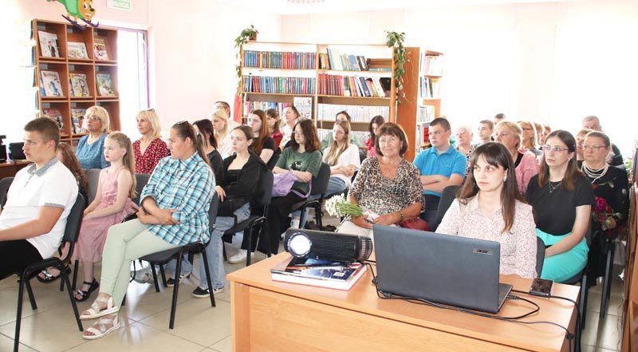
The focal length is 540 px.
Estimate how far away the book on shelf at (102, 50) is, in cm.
656.6
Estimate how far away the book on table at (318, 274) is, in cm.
208.8
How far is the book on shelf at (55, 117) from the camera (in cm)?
615.6
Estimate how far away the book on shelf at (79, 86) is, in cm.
636.3
